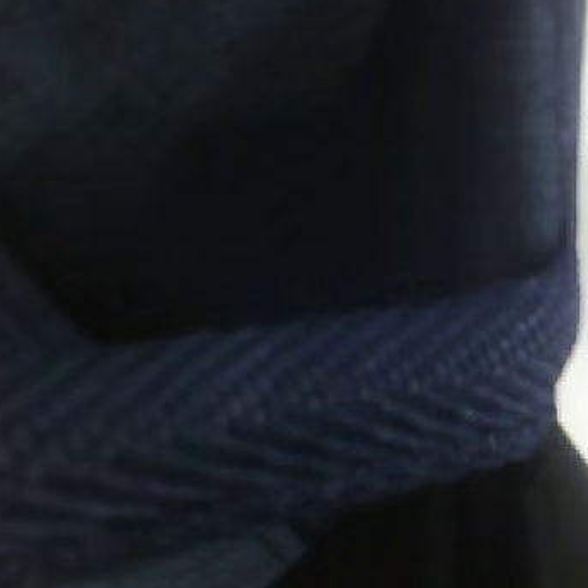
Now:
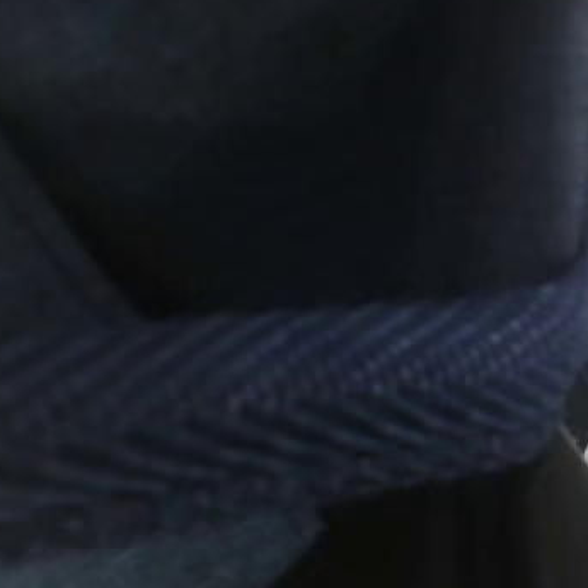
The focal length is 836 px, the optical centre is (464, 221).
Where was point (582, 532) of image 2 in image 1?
on the gripper
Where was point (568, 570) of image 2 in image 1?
on the gripper
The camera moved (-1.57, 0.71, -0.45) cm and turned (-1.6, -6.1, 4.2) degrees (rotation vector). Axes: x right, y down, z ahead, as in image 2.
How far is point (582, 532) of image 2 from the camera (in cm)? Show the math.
In image 1: it moves with the camera, so can't triangulate
Depth ≈ 8.0 cm
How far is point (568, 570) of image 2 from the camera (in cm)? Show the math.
In image 1: it moves with the camera, so can't triangulate
Depth ≈ 7.3 cm
